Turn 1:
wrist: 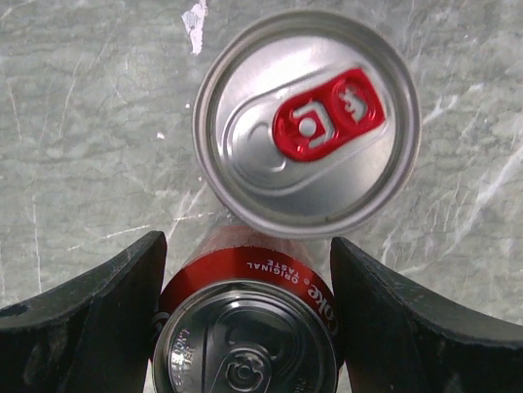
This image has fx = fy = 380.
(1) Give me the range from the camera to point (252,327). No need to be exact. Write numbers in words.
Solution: Eleven centimetres.
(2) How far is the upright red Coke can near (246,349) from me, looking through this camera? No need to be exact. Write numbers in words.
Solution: Eleven centimetres.
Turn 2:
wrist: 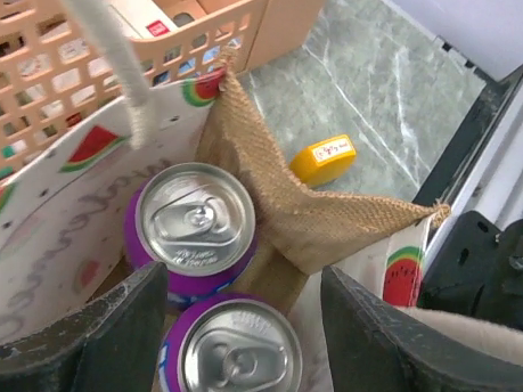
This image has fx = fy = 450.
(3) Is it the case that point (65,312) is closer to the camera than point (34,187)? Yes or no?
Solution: No.
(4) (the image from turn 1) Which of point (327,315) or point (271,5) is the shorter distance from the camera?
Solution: Point (327,315).
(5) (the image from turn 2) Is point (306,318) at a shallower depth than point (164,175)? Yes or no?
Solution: No.
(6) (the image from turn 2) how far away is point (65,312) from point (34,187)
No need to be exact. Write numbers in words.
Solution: Twelve centimetres.
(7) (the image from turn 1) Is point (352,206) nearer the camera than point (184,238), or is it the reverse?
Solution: Point (352,206).
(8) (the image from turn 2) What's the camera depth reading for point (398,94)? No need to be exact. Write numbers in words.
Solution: Forty-one centimetres.
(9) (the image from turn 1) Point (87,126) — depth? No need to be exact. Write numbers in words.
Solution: Twenty-two centimetres.
